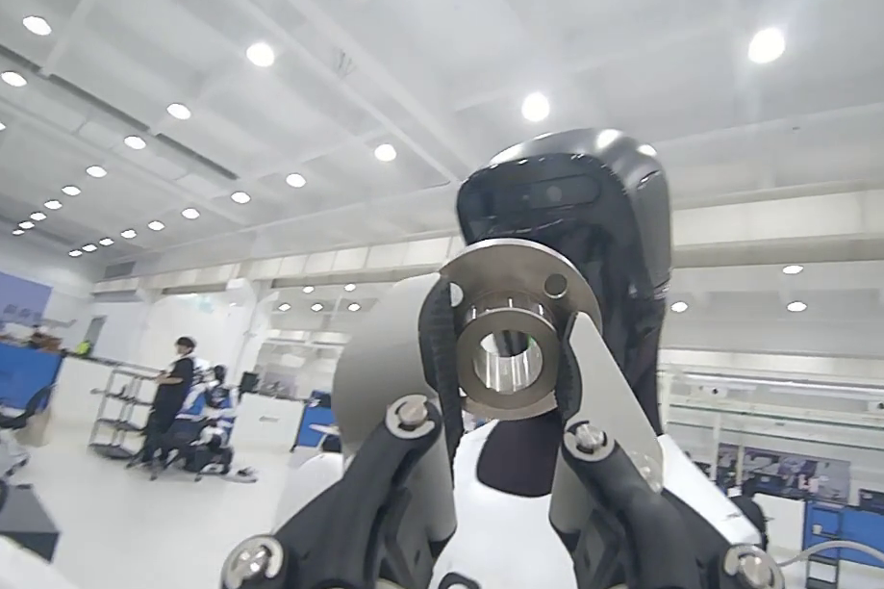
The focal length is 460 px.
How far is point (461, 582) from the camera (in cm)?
28.3
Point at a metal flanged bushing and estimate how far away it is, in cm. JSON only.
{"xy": [521, 295], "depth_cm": 13.4}
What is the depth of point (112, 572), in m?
2.751
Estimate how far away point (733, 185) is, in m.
5.691
